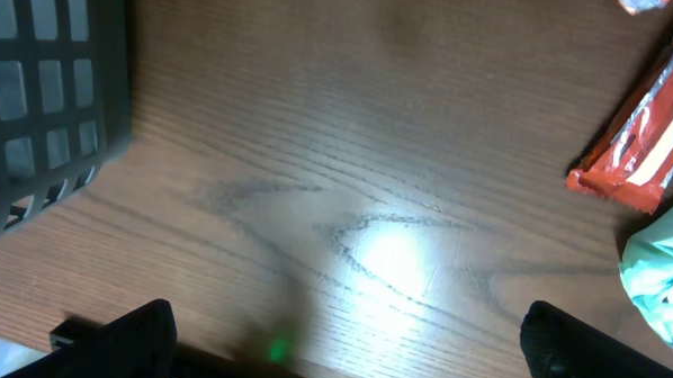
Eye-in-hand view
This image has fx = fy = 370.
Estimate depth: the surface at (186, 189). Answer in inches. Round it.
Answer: Its depth is about 11 in.
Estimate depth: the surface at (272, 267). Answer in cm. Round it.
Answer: Looks like 30 cm.
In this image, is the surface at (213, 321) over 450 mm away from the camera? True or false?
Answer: False.
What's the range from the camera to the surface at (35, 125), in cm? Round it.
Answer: It's roughly 19 cm from the lens.
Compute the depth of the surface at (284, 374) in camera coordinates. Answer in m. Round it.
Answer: It's roughly 0.33 m from the lens.
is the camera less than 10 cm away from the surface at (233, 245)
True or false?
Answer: False.
